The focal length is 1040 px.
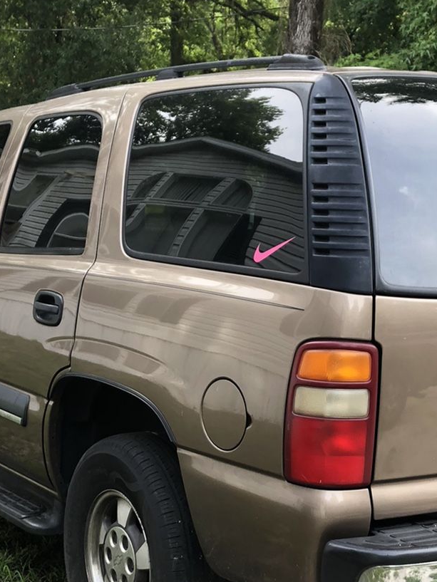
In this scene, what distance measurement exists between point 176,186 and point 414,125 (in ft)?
2.69

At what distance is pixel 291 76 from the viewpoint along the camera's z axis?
3.10 m

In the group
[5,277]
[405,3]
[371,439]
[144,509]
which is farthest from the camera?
[405,3]

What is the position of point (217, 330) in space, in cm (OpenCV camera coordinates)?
(0, 11, 295)

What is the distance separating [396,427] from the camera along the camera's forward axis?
2674 mm

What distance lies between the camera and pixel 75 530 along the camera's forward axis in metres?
3.60

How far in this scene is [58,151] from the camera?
4151 millimetres

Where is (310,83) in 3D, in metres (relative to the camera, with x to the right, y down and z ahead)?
(0.26, -0.58, 3.01)

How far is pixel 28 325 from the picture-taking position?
12.9 ft

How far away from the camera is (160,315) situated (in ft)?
10.5

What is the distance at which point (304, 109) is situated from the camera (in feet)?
9.71

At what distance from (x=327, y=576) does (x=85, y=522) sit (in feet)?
3.98

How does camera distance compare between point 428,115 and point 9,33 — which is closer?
point 428,115

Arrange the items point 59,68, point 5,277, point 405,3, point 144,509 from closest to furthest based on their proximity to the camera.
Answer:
point 144,509 → point 5,277 → point 405,3 → point 59,68

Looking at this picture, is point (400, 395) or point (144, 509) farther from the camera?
point (144, 509)

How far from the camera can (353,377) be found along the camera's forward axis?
8.62ft

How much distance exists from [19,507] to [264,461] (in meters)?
1.62

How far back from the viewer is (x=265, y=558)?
277cm

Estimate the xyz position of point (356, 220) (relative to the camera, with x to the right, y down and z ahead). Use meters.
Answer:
(0.36, -0.18, 2.75)

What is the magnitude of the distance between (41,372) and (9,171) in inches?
42.1

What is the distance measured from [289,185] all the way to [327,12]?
851 inches

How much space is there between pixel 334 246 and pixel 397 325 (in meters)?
0.26

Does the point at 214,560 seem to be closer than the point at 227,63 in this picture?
Yes
